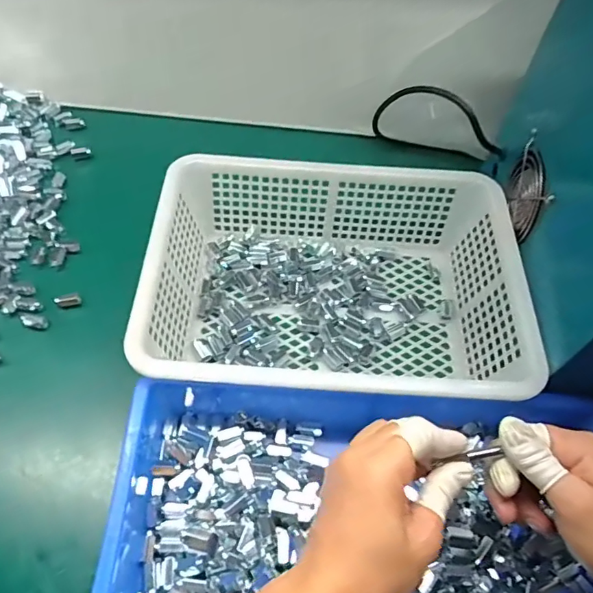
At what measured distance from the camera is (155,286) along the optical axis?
411 millimetres

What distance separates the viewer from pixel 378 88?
543 mm

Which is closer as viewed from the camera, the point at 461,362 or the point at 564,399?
the point at 564,399

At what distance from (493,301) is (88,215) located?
41.8cm

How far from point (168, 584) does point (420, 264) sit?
0.372 m

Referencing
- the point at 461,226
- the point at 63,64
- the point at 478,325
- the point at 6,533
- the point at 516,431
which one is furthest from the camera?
the point at 63,64

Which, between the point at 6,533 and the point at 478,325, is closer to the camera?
the point at 6,533

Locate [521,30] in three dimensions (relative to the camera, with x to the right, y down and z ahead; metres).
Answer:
(0.220, -0.260, 0.506)

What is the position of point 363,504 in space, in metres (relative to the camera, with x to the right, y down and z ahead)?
(0.036, 0.111, 0.268)

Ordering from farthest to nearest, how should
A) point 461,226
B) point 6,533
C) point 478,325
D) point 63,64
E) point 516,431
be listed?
point 63,64 > point 461,226 > point 478,325 > point 6,533 > point 516,431

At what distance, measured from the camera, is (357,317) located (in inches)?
19.23

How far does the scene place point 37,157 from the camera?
0.580 metres

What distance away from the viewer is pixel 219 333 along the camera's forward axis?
0.471 metres

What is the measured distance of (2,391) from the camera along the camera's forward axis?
43.4cm

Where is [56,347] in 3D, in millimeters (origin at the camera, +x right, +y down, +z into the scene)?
(-221, 47, 460)

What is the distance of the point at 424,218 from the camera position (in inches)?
20.56

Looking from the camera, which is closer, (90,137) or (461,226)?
(461,226)

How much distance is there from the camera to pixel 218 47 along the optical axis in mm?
570

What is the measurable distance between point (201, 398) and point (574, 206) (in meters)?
0.407

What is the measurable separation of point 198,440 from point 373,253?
0.867 feet

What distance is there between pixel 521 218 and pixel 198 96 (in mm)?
392

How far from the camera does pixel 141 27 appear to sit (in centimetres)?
57.8

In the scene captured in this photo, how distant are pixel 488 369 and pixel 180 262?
29.0 centimetres
